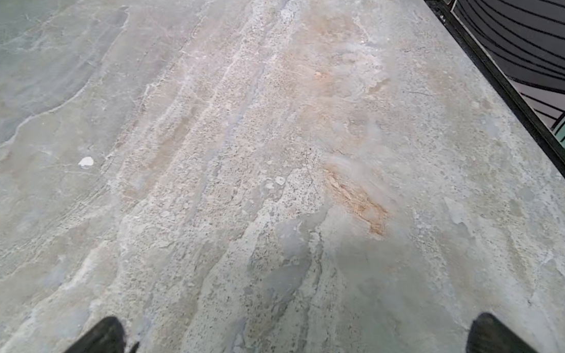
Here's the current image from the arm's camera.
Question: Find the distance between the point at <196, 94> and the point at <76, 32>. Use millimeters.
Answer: 135 mm

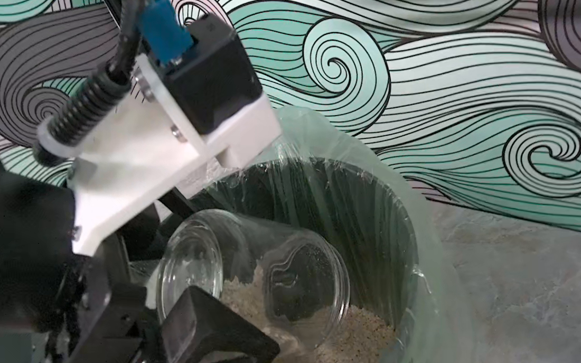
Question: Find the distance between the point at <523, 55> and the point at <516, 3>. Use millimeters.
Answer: 50 mm

